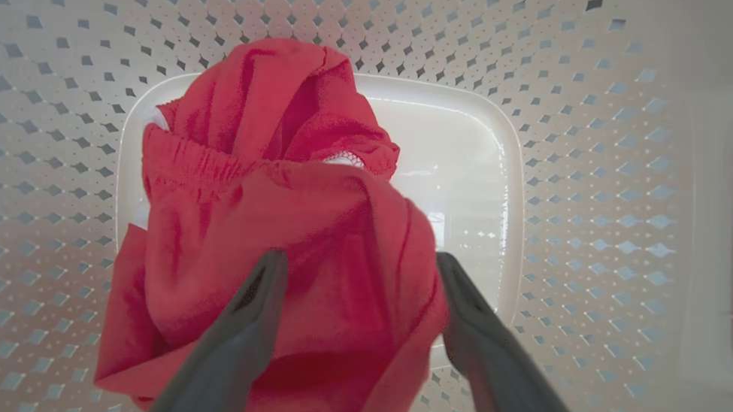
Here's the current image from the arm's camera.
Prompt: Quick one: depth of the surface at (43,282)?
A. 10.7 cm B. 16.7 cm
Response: B.

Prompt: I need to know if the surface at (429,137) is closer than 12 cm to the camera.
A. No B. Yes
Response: A.

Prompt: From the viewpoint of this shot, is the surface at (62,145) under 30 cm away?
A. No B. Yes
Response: B.

